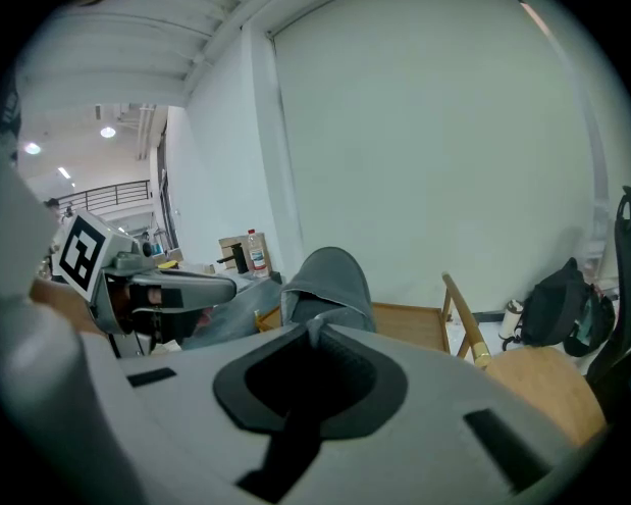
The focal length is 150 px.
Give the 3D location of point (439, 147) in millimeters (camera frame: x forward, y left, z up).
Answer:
(434, -497, 412)

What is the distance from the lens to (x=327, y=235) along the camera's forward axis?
2.580ft

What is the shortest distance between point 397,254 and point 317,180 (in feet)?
1.73

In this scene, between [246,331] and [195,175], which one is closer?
[246,331]

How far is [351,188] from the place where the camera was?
664mm

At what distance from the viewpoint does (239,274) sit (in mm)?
816

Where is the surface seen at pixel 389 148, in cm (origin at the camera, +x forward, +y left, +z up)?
(53.3, -31.6, 43.6)

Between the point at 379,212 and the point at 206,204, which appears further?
the point at 206,204

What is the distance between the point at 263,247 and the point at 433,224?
811mm

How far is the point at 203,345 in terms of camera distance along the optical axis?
42.2 cm

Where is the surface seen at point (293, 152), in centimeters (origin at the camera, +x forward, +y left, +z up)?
(74.9, 12.3, 55.2)

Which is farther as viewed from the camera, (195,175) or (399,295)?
(195,175)

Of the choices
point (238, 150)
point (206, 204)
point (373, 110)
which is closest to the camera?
point (373, 110)

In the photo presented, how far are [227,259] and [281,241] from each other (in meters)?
0.31

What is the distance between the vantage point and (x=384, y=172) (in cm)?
57.6

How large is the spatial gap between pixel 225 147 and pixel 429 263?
1351 millimetres

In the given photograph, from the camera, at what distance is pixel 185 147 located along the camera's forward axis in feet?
3.91

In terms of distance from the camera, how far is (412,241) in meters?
0.60

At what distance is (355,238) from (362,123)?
1.756 feet

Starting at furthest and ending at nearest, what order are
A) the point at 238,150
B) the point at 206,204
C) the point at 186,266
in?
the point at 186,266, the point at 206,204, the point at 238,150

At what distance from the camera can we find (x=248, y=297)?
1.940 feet

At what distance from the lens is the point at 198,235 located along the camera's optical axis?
4.575 feet

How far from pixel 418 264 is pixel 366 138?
0.61m
